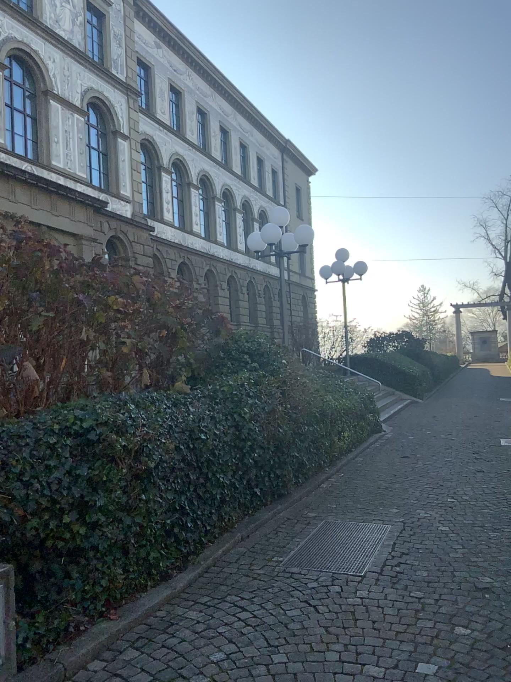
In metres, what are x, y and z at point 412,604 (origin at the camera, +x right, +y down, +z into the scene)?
(1.02, 1.75, 3.66)

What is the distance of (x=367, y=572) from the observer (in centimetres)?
417

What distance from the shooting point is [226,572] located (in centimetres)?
425

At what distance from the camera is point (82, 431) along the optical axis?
3.76 m

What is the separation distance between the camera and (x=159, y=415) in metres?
4.44

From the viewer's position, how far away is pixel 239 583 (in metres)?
4.05

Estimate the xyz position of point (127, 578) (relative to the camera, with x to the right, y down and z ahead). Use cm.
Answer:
(-83, 160, 372)

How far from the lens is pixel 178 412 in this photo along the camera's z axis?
4.78 meters

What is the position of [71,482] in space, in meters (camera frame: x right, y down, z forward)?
(-1.12, 0.91, 3.49)

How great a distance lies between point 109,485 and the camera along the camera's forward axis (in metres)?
3.71

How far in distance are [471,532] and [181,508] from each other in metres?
2.50

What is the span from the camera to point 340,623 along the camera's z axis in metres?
3.44

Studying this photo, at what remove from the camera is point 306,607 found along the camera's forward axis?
12.0ft

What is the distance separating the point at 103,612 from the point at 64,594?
0.30 meters
